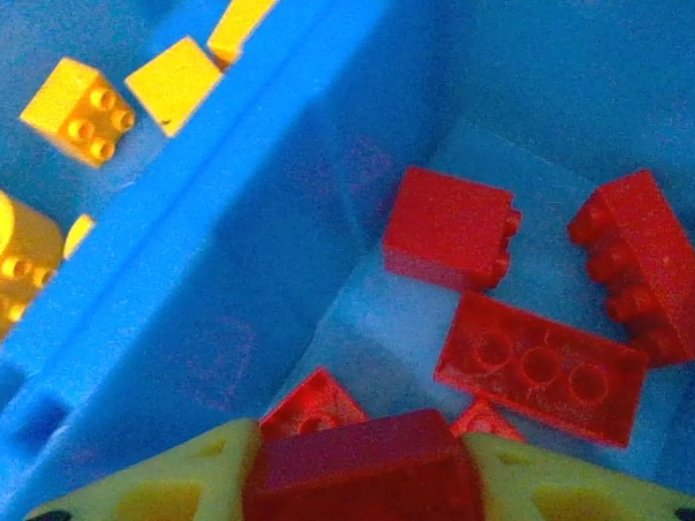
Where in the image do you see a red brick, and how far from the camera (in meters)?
(367, 504), 0.072 meters

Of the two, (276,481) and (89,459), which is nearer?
(276,481)

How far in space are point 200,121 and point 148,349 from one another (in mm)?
48

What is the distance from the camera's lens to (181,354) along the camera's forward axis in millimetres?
118

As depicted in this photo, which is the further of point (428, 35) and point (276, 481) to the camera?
point (428, 35)

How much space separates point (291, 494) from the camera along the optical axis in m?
0.071

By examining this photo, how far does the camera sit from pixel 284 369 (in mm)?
192

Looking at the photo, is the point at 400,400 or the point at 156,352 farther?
the point at 400,400

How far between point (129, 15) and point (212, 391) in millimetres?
191

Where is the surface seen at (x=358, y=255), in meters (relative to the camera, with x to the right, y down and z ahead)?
(0.004, -0.002, 0.203)

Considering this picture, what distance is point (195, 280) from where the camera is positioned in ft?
0.353

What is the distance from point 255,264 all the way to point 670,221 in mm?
138

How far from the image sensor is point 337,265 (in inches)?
7.33

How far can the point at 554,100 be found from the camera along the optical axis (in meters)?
0.179

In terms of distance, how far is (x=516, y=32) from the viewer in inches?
6.38

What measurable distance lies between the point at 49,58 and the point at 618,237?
237mm

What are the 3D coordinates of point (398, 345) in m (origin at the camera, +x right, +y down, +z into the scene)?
(0.019, 0.032, 0.200)

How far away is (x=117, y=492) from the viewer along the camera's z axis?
0.226 feet
